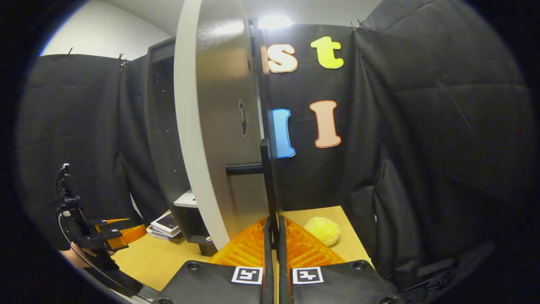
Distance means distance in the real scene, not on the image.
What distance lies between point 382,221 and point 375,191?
0.735 feet

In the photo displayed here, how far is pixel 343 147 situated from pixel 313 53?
660 mm

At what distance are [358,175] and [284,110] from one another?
23.94 inches

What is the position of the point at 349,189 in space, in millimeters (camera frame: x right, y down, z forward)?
(489, 268, 981)

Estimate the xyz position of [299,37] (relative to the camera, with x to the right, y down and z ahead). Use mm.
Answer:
(174, -774, 823)

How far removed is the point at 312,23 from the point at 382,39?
20.11 inches

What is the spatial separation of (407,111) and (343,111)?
41.1cm

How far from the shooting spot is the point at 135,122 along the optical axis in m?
0.72

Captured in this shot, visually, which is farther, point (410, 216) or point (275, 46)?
point (275, 46)

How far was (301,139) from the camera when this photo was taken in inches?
36.42

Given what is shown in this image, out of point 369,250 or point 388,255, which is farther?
point 369,250

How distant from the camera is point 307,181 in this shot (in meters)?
0.97

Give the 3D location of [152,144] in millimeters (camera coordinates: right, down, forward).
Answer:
(-217, -13, 269)

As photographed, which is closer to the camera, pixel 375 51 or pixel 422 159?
pixel 422 159

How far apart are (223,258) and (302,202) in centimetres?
98.3

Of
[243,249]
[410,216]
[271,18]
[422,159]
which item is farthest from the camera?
[271,18]

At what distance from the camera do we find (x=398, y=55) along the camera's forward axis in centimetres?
45.8

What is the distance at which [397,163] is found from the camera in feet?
2.40

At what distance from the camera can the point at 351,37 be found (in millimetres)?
802

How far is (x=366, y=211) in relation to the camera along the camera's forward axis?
90.4 cm

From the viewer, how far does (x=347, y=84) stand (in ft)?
2.88

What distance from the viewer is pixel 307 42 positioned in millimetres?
829

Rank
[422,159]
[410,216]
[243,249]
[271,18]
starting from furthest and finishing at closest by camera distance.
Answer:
[271,18], [410,216], [422,159], [243,249]
